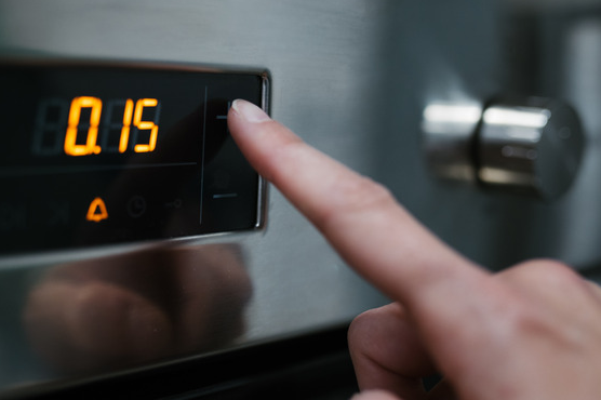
- hey which is further back, the metal control knob @ (507, 145) or the silver trim around display @ (30, 257)
- The metal control knob
- How long does the metal control knob @ (507, 145) measure from end to end?
- Approximately 0.057 meters
